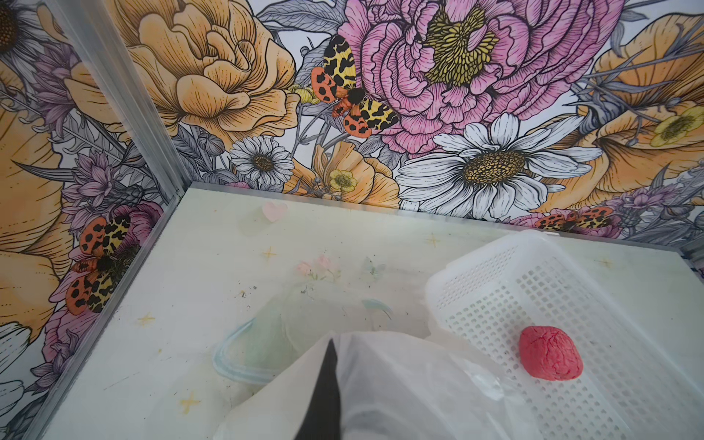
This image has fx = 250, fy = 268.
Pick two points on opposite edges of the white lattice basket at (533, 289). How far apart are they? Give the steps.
Physical size ~ 17.8 cm
Edge pixels: (525, 398), (621, 308)
Apparent size = sqrt((621 - 525)**2 + (398 - 308)**2) = 132 px
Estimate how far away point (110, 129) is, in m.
0.39
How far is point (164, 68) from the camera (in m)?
0.38
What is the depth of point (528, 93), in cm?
36.6
